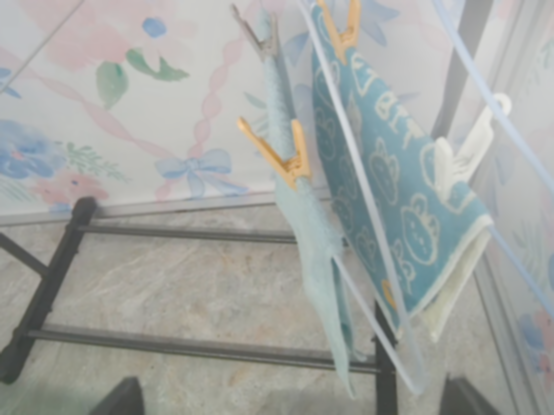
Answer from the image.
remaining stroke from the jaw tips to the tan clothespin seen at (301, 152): 18 centimetres
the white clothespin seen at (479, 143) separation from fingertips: 18 centimetres
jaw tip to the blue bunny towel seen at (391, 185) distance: 25 centimetres
